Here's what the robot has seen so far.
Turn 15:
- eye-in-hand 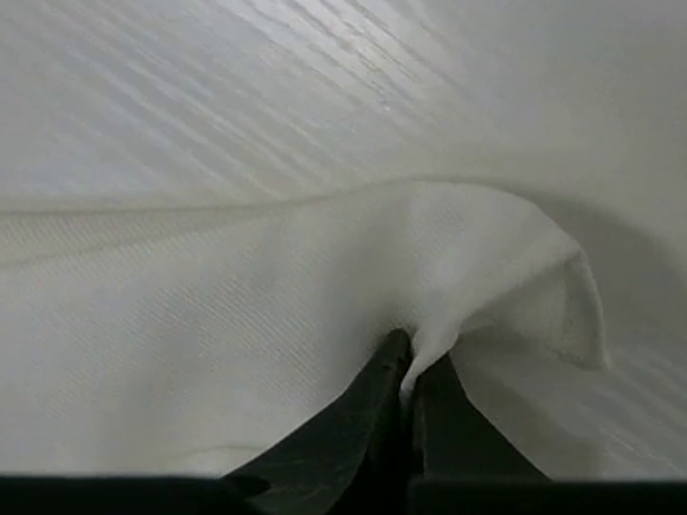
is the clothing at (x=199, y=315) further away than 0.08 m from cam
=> yes
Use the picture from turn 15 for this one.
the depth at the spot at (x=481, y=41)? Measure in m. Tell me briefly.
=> Estimated at 0.129 m.
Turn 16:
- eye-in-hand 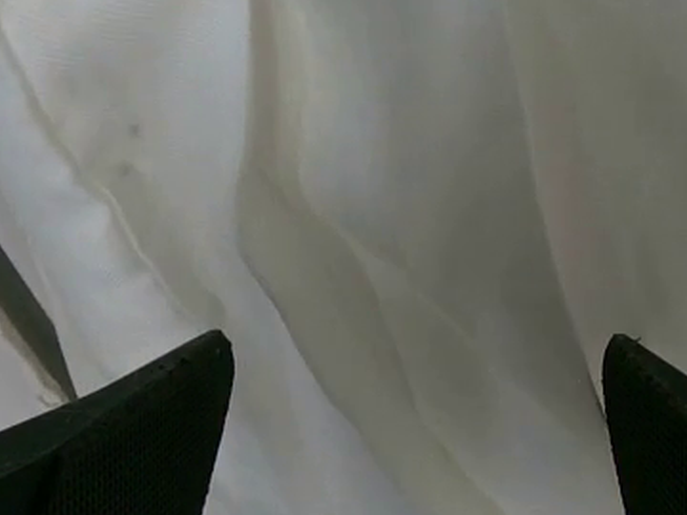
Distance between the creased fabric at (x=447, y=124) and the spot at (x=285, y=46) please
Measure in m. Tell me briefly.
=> Close to 0.042 m.
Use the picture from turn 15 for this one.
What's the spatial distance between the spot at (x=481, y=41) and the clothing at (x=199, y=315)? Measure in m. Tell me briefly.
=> That's roughly 0.074 m.
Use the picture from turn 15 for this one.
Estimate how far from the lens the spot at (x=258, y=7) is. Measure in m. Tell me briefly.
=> That's 0.137 m.
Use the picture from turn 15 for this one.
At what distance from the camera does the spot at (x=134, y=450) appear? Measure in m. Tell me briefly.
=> Maybe 0.160 m.
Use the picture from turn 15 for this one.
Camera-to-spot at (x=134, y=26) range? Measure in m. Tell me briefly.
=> It's roughly 0.143 m from the lens.
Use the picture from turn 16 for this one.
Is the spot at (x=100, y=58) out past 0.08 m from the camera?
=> yes
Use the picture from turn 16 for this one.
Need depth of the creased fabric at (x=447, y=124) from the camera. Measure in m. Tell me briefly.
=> Somewhere near 0.179 m.
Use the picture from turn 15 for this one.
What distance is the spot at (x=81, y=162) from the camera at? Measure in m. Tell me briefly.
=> I'd estimate 0.152 m.
